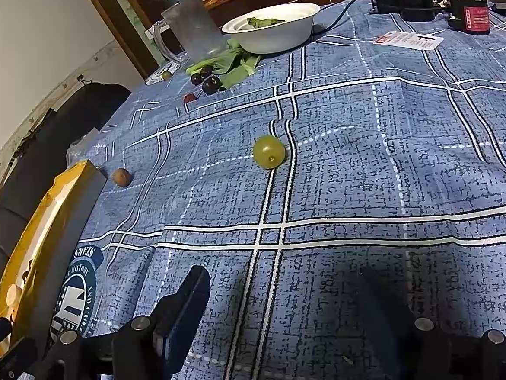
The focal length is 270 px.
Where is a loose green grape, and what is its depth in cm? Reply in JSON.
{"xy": [269, 151], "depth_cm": 18.9}
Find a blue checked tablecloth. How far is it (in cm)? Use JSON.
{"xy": [414, 169], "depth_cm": 13.7}
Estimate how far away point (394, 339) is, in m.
0.065
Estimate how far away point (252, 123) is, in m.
0.237
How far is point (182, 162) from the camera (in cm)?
25.3
